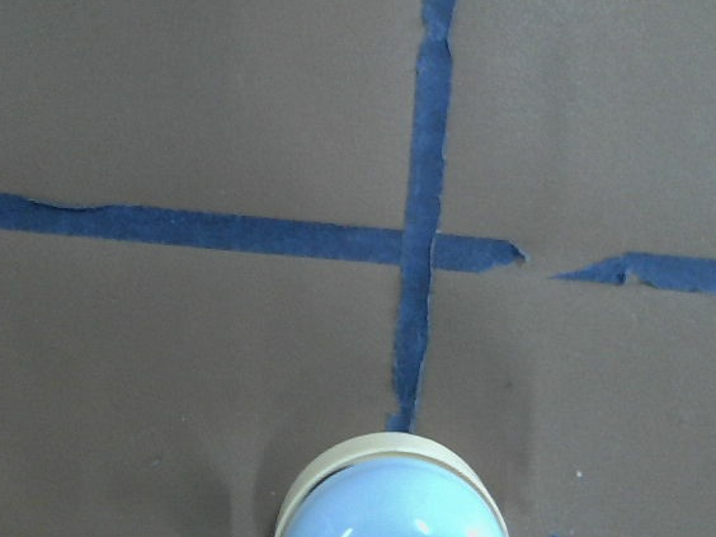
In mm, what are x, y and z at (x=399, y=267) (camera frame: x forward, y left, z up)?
(167, -12, 0)

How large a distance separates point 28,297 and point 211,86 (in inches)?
3.04

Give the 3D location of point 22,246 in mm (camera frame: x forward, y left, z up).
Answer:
(163, 93, 6)

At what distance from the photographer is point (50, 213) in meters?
0.163

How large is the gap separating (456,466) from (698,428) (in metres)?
0.075

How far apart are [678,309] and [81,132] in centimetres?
17.6

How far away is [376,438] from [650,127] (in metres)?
0.118

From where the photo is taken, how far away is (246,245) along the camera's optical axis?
16.5cm

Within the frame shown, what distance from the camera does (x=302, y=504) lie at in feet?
0.484

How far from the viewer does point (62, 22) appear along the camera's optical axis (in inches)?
6.44

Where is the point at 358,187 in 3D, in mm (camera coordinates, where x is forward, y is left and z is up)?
(167, 0, 23)

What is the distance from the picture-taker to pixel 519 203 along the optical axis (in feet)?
0.554

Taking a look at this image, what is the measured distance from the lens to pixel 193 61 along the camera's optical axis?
0.542ft

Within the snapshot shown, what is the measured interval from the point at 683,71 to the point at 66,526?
0.713 ft

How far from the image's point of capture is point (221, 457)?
0.540 ft

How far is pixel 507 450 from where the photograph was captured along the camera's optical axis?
0.551 ft

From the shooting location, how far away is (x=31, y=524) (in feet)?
0.531

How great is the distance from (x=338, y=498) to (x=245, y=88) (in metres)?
0.112
